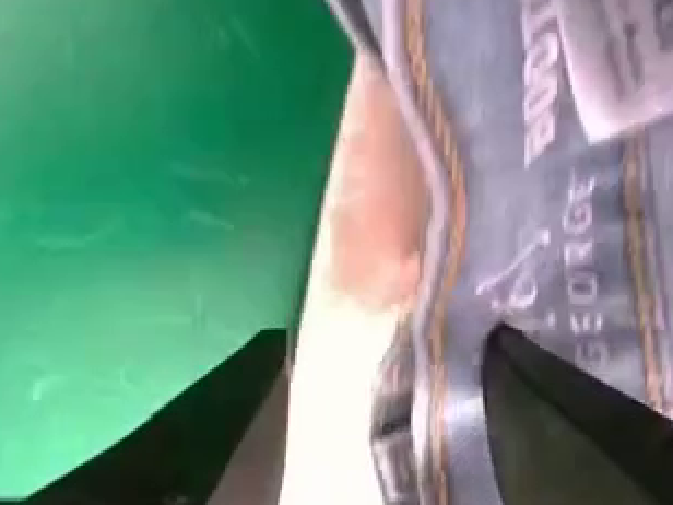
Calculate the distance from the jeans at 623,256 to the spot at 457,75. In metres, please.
About 0.04 m
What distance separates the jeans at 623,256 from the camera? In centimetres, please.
About 12 cm
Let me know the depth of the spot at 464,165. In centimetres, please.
About 12 cm
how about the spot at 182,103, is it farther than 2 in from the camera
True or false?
True
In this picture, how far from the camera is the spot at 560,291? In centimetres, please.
About 12 cm
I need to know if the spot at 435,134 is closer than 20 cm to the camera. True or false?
True
